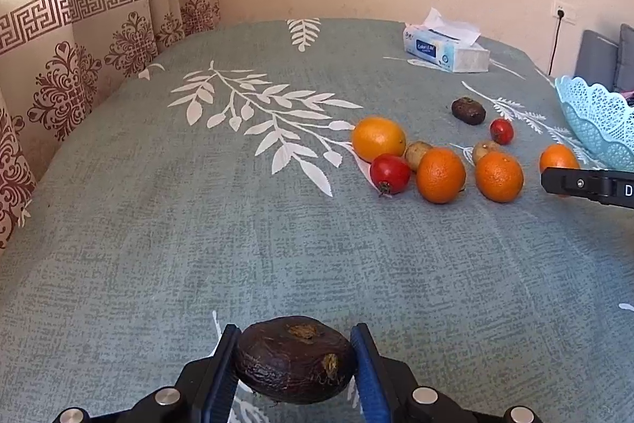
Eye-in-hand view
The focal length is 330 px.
- the tissue box depth from viewpoint: 40.1 centimeters
- Distance (the tissue box at <460, 58>, the brown round fruit at <414, 153>): 31.6 centimeters
- which farther the red tomato at <391, 172> vs the dark brown wrinkled fruit at <292, 358>: the red tomato
